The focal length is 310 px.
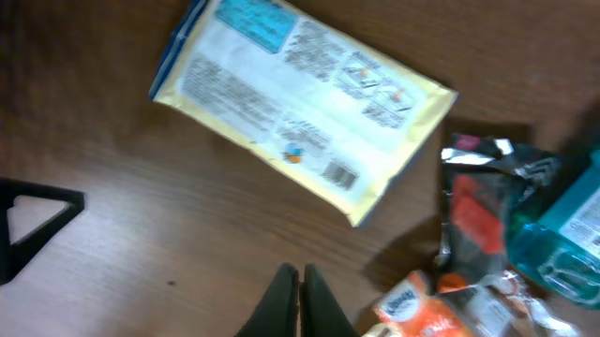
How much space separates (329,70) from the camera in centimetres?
24.2

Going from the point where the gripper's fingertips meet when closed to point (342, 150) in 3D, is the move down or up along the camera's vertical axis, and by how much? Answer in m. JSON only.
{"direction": "up", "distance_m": 0.049}

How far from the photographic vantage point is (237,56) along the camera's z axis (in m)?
0.252

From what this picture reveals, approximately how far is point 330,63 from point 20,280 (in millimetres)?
455

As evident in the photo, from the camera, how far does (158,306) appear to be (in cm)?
34.6

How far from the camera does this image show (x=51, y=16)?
30.9cm

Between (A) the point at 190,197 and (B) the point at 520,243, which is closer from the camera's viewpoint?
(B) the point at 520,243

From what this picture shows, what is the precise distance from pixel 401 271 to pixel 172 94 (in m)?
0.268

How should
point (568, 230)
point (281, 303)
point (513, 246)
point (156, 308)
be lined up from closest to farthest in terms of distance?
point (281, 303) → point (568, 230) → point (513, 246) → point (156, 308)

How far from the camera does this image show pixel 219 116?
26.3 centimetres

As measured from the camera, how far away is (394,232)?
0.928 ft

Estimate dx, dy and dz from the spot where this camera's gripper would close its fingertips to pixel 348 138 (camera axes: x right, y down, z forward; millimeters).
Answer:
(42, -59, 154)

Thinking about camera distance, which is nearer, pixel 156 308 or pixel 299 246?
pixel 299 246

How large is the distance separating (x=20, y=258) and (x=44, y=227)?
1.02 inches

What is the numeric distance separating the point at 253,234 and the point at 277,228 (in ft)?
0.085

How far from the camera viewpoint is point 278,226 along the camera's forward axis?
30.2 centimetres

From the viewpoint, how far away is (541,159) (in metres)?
0.235

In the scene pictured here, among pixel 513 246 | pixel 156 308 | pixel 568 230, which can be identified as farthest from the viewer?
pixel 156 308

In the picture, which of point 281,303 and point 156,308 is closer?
point 281,303

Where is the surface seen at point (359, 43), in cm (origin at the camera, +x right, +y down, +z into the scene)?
(4.9, -9.8, 24.0)

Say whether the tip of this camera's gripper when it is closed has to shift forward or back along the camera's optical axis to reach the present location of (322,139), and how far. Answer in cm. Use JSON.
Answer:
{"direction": "forward", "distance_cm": 15.6}

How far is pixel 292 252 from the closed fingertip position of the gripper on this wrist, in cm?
21.6

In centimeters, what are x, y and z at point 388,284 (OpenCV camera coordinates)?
(8.8, 11.2, 29.2)

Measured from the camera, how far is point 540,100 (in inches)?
9.59

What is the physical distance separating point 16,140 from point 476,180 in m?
0.477

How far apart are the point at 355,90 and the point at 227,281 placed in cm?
23.4

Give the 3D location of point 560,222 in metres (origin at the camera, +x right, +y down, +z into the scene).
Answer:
(0.200, 0.042, 0.229)
